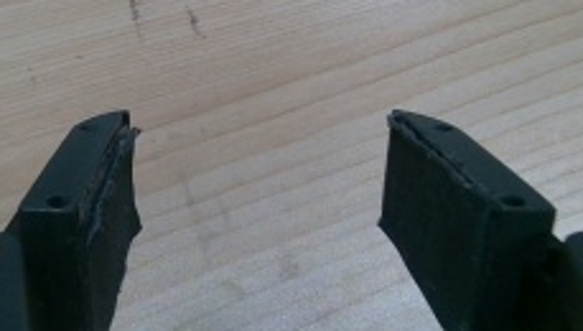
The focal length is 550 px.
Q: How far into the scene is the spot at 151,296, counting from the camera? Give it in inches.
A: 6.0 inches
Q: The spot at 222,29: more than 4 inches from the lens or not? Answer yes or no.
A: yes
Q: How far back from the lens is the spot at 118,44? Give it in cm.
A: 19.8 centimeters
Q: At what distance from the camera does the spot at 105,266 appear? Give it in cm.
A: 8.2 centimeters
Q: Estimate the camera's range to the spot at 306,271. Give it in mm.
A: 159 millimeters
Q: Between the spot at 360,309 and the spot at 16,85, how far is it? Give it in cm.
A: 14.0 centimeters
